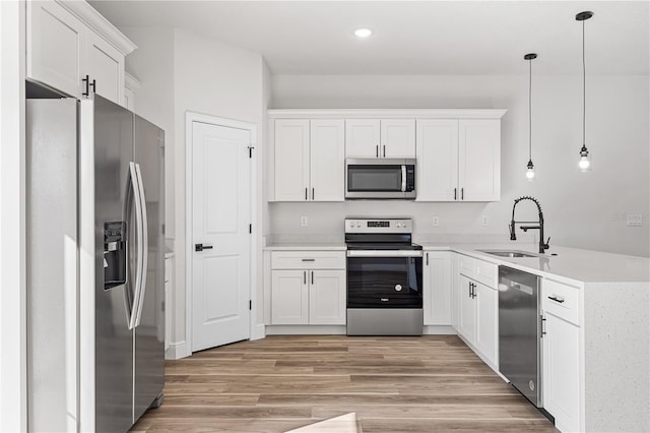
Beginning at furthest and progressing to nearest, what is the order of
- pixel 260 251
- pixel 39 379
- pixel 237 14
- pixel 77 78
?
pixel 260 251, pixel 237 14, pixel 77 78, pixel 39 379

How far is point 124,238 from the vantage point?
2.14 meters

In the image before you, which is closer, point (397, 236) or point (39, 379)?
point (39, 379)

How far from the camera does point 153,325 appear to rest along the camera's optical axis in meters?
2.54

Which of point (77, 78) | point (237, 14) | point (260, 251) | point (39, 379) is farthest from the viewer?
point (260, 251)

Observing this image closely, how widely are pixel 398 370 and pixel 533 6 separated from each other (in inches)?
115

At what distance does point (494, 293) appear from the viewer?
10.3 feet

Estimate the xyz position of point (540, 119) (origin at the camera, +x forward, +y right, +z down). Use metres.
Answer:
(4.80, 2.41, -1.08)

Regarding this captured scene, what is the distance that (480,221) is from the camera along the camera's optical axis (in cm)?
481

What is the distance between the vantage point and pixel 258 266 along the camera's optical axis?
418 cm

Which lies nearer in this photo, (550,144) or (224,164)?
(224,164)

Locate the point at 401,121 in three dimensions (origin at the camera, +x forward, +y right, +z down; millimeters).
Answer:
(4512, 803, -994)

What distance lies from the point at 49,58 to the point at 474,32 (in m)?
3.14

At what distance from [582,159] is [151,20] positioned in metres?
3.54

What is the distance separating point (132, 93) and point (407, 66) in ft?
8.87

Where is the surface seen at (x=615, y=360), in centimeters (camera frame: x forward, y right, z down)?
(207, 140, 69)

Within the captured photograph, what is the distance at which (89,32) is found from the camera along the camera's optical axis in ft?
8.26

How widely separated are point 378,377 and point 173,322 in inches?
68.4

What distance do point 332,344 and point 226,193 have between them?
169 cm

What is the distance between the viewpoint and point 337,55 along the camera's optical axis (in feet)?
13.8

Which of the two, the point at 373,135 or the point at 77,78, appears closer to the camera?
the point at 77,78

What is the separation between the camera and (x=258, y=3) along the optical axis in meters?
3.18

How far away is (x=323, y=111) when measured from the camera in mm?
4480
